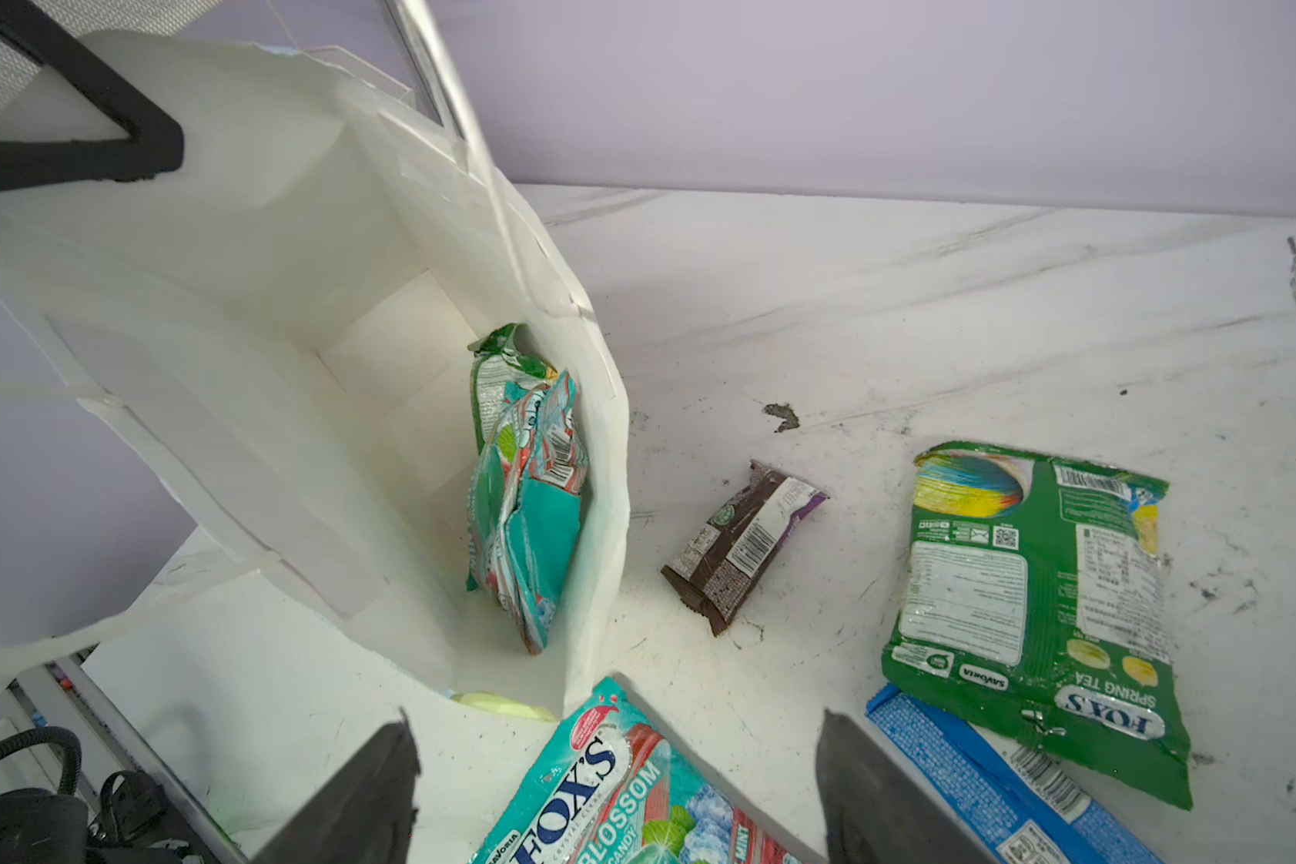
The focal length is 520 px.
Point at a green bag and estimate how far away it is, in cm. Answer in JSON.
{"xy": [1038, 609], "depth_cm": 27.9}
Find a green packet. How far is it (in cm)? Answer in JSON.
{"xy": [507, 364], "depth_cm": 35.1}
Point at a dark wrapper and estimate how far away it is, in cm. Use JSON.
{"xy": [743, 544], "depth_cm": 35.7}
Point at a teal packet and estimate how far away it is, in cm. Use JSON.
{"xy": [530, 513], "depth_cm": 25.1}
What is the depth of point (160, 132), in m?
0.18
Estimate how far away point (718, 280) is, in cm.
53.1
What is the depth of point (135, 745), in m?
0.43
